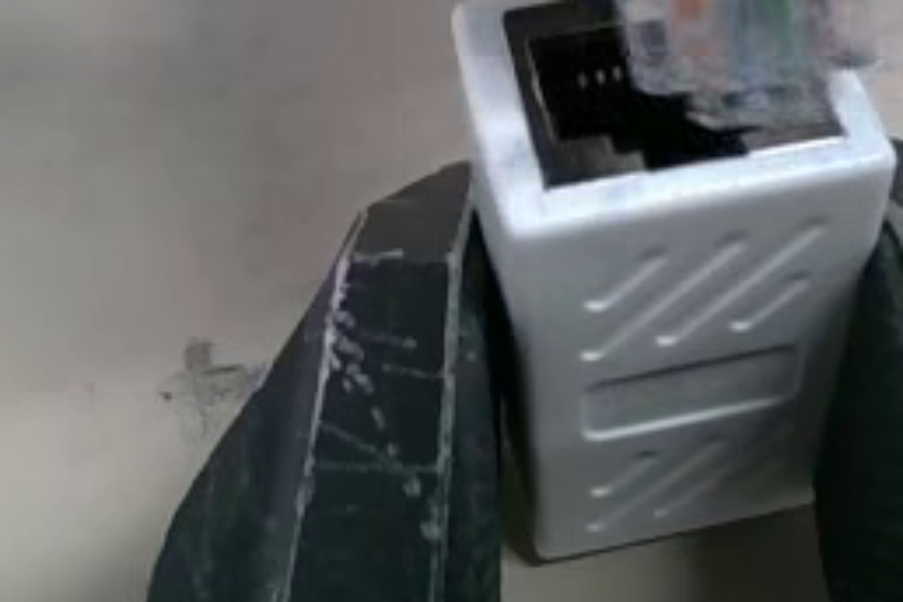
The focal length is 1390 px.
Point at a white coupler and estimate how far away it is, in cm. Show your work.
Location: (673, 288)
Edge pixels: (497, 284), (876, 240)
Apparent size = √((876 − 497)² + (284 − 240)²) = 382 px
True size ≈ 2.0 cm
Distance = focal length × true size ÷ apparent size = 1390 × 2.0 ÷ 382 = 7.3 cm
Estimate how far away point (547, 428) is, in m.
0.080
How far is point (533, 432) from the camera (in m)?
0.081
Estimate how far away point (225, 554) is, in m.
0.063
